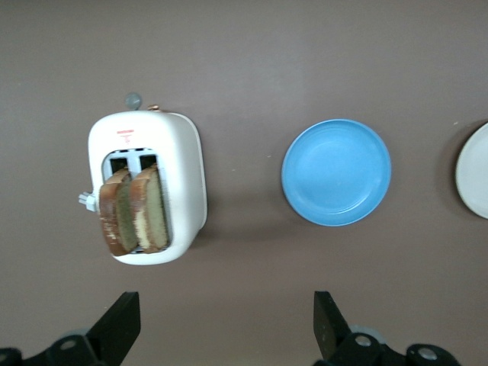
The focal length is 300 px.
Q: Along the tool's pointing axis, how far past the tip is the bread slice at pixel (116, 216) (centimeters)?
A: 19.6 cm
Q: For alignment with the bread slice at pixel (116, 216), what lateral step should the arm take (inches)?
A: 5.9 in left
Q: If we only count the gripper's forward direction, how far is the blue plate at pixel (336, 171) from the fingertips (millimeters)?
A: 401 mm
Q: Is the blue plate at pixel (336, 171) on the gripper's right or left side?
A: Right
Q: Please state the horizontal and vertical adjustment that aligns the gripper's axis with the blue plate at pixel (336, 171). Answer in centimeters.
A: 18.0 cm right / 5.5 cm up
